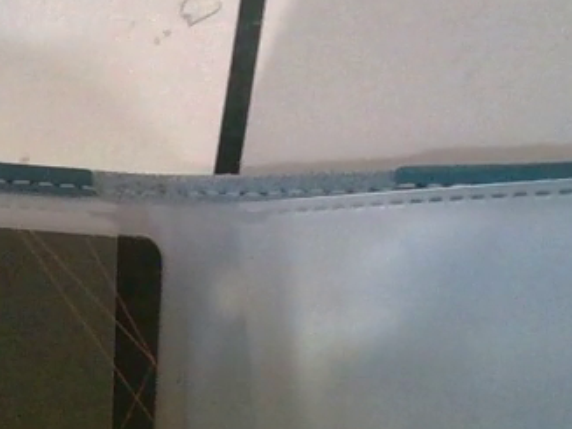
(1) Where along the depth axis is the spot at pixel 83,167, counting from the camera? Answer in a sentence.
Solution: The camera is 0.106 meters from the spot at pixel 83,167.
(2) Where along the depth axis is the spot at pixel 432,270, counting from the camera? Answer in a sentence.
Solution: The camera is 0.085 meters from the spot at pixel 432,270.
(3) Where along the depth axis is the spot at pixel 502,116, counting from the camera? Answer in a sentence.
Solution: The camera is 0.088 meters from the spot at pixel 502,116.
(4) Where along the depth axis is the spot at pixel 49,121, counting from the camera? Answer in a sentence.
Solution: The camera is 0.110 meters from the spot at pixel 49,121.
